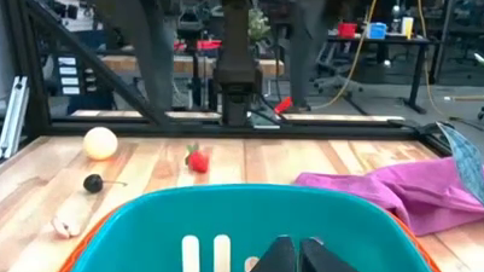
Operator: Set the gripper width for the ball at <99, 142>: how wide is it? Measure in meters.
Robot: 0.052 metres.
